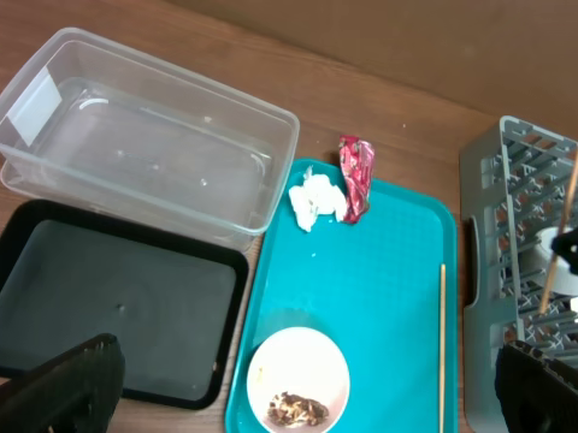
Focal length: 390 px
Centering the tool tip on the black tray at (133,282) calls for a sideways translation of 21.7 centimetres to the left.
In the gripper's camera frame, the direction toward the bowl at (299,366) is down.
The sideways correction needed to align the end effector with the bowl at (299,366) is 1.6 centimetres to the left.
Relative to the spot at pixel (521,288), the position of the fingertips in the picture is lower.
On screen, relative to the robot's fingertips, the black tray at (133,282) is higher.
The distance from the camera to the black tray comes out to 47.2 centimetres.
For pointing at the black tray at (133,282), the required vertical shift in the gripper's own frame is down.
